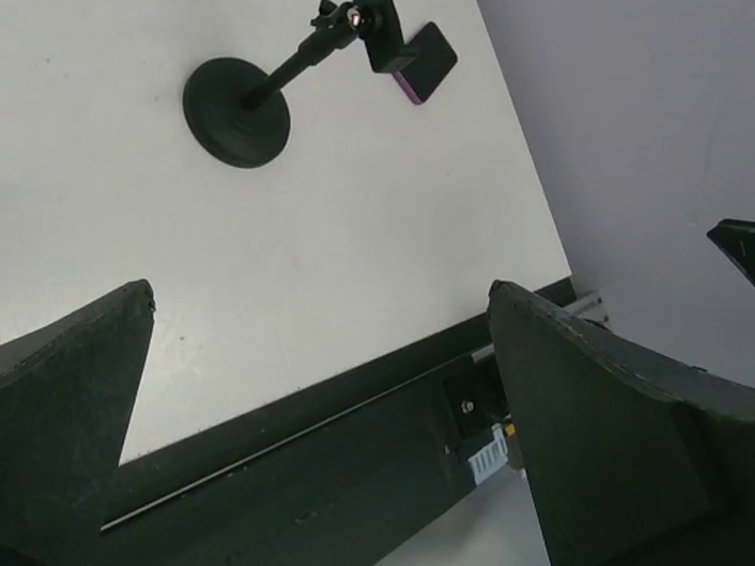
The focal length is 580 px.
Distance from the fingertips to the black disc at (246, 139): 40.6 centimetres.
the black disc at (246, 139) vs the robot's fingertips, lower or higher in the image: Higher.
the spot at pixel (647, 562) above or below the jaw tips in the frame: Below.
